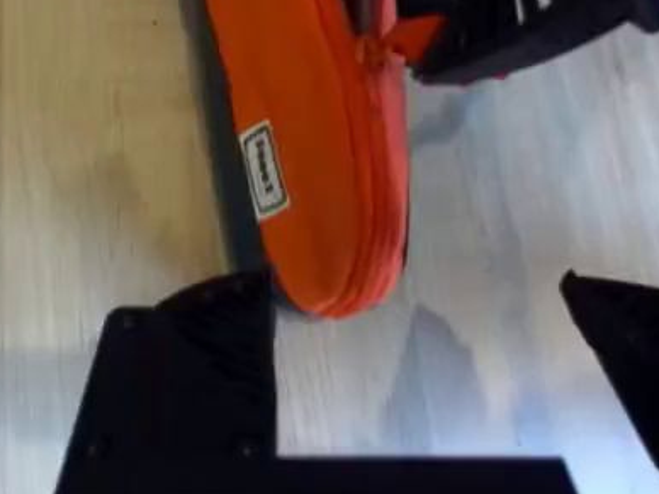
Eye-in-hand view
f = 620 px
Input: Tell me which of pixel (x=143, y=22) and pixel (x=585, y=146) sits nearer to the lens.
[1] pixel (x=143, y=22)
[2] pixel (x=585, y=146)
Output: [1]
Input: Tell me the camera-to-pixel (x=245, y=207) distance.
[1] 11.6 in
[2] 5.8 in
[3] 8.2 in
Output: [1]
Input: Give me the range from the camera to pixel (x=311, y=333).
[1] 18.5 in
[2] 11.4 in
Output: [2]
